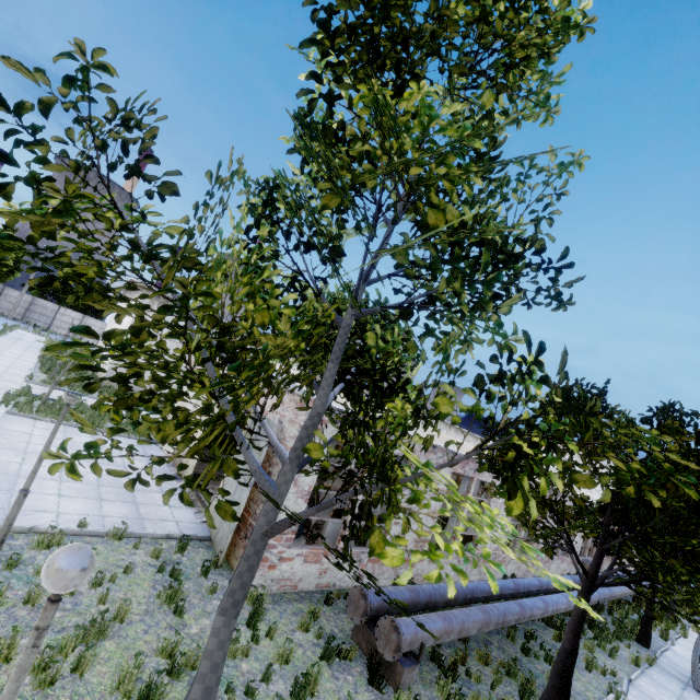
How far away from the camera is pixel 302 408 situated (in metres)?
5.36

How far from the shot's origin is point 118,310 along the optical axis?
2.23 metres

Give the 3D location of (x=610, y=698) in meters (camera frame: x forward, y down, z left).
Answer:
(9.97, 9.92, -7.43)

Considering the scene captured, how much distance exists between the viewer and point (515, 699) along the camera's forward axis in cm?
807

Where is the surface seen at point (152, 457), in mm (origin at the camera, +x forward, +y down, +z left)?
(3312, 1020, 1868)

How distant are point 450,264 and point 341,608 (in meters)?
9.90

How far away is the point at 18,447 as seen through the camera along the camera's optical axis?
38.0 feet

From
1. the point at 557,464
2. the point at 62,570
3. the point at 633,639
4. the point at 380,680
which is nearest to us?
the point at 62,570

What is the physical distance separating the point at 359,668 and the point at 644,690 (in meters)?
11.1

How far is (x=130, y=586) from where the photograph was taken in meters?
7.41

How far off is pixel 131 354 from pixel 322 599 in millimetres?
9792

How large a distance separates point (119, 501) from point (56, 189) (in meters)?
11.6

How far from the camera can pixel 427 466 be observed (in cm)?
437

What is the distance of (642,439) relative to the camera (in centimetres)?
288

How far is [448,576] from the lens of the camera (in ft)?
9.68

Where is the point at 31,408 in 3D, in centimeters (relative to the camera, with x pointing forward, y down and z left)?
(1517, 254, 1382)

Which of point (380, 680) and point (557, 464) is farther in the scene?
point (380, 680)

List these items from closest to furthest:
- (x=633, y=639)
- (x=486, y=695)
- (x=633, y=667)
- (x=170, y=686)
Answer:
(x=170, y=686), (x=486, y=695), (x=633, y=667), (x=633, y=639)

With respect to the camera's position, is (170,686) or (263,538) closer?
(263,538)

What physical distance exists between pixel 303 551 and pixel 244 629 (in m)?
2.36

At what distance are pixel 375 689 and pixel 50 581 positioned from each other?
759 centimetres

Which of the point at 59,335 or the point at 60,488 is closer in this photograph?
the point at 60,488

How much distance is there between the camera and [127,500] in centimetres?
1091
